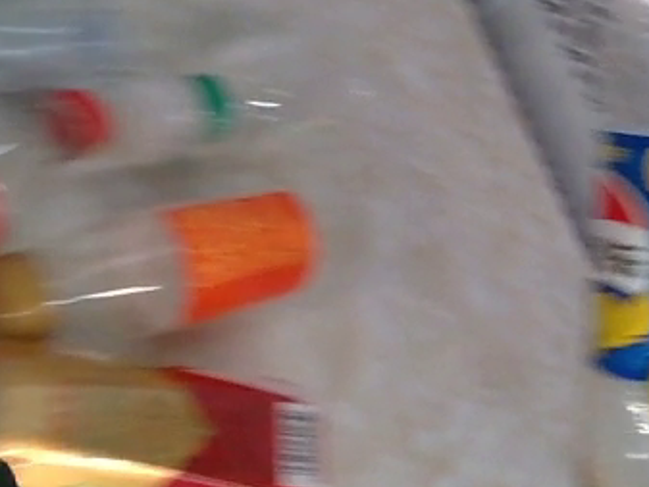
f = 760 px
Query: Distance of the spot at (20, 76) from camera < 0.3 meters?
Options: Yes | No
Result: No
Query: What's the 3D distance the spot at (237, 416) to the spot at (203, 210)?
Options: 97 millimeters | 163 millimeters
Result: 97 millimeters
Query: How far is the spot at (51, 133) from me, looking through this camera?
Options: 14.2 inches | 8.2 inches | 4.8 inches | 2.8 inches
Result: 14.2 inches
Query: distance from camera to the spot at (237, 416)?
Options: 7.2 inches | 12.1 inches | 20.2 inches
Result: 12.1 inches
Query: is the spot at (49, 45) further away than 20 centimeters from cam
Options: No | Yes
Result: Yes
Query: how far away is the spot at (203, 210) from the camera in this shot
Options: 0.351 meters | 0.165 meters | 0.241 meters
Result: 0.351 meters
